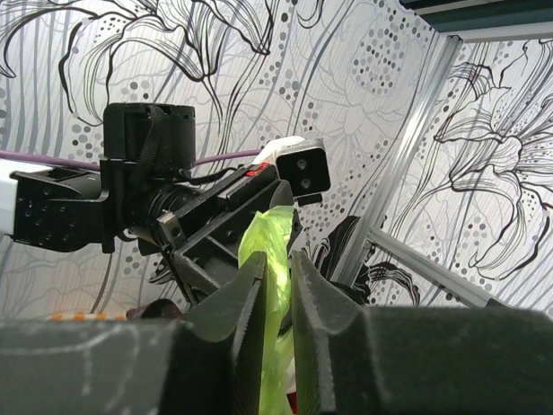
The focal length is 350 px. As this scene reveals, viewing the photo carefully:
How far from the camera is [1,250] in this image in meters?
0.627

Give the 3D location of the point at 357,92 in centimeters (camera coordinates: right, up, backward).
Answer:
(19.0, 26.9, -81.8)

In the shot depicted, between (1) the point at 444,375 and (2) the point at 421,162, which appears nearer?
(1) the point at 444,375

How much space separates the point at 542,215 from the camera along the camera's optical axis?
0.633m

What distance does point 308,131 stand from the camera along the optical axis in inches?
31.62

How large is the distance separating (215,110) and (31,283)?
492 mm

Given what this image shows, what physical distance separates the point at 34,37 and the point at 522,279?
92.7cm

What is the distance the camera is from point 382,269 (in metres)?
0.906

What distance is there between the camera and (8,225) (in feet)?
0.940

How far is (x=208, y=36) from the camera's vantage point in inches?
25.42

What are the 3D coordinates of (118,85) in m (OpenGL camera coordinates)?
(-0.278, 0.213, -0.611)

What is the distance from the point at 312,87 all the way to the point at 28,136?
0.549m

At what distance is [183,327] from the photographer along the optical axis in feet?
0.126

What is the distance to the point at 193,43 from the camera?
639 mm

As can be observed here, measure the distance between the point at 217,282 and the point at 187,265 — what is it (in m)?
0.022

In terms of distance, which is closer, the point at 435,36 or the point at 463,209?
the point at 463,209

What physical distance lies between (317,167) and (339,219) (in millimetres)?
650

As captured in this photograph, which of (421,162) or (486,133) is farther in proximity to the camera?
(421,162)

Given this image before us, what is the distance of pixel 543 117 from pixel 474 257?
0.993 feet

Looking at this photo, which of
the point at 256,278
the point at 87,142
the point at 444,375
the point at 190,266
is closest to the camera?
the point at 444,375

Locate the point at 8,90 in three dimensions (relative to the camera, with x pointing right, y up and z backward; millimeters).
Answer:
(-423, 185, -549)

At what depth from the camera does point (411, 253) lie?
83.5cm

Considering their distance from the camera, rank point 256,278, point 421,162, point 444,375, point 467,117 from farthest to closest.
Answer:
point 421,162, point 467,117, point 256,278, point 444,375
